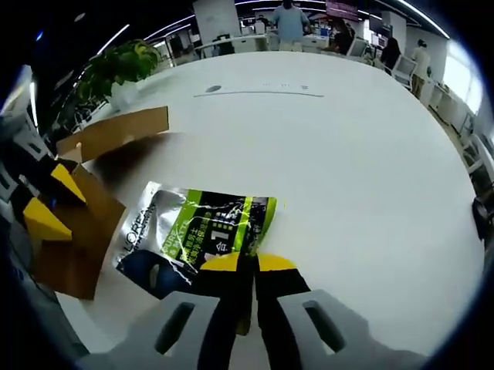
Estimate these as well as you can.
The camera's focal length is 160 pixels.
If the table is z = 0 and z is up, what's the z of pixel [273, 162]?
0.0 cm
